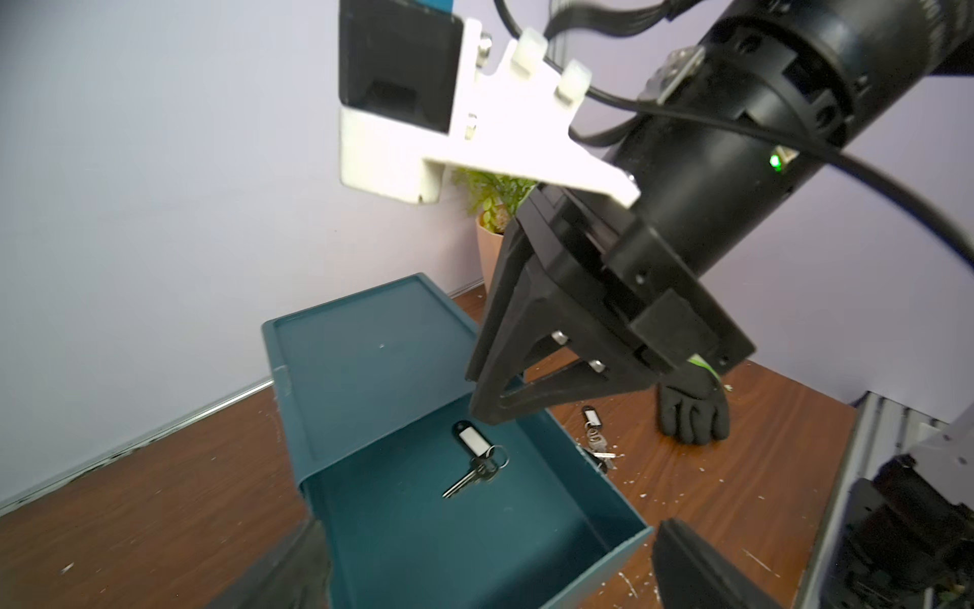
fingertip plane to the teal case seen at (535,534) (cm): 11
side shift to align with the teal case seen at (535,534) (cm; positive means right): 4
